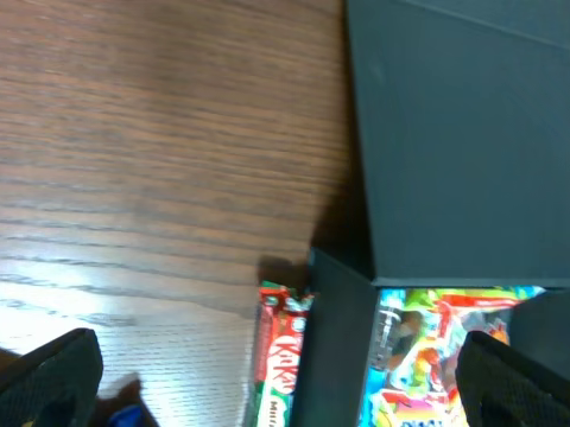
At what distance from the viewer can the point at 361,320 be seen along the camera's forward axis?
8.01 inches

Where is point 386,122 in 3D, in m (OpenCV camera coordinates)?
(0.056, -0.051, 0.216)

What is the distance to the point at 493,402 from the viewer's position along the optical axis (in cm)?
8.1

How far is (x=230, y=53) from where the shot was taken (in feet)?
0.725

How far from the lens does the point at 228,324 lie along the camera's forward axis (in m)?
0.251

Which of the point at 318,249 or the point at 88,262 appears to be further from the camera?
the point at 318,249

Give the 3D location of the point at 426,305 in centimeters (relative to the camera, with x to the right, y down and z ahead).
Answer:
(9.6, 6.3, 26.4)

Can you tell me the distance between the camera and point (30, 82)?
0.626ft

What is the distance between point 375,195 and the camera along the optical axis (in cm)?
19.9

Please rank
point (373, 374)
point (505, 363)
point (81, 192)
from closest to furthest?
1. point (505, 363)
2. point (81, 192)
3. point (373, 374)

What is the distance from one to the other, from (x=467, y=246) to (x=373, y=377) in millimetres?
113

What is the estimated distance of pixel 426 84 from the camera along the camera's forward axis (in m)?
0.235

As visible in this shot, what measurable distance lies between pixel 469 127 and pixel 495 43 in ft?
0.267

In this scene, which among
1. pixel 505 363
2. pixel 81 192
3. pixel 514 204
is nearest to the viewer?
pixel 505 363

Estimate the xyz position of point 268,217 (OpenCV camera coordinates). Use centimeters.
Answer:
(-1.0, 0.3, 24.7)

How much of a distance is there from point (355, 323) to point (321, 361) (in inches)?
1.86

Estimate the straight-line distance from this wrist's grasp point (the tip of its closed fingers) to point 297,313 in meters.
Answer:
0.152

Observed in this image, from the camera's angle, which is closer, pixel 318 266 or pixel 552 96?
pixel 318 266

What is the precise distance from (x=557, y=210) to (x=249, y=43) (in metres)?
0.218

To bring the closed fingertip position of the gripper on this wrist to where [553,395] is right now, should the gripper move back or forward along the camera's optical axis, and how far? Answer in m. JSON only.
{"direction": "back", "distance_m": 0.031}

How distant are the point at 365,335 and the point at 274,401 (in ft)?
0.296

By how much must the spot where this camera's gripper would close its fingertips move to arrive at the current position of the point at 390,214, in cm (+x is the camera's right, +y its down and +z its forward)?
(5.7, -3.4, 10.4)

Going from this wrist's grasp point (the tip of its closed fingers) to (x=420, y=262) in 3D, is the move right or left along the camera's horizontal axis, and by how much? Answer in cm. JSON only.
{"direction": "right", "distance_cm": 7.2}

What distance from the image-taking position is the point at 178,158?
22.2 centimetres

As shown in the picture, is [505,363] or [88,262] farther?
[88,262]

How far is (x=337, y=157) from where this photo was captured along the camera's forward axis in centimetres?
25.5
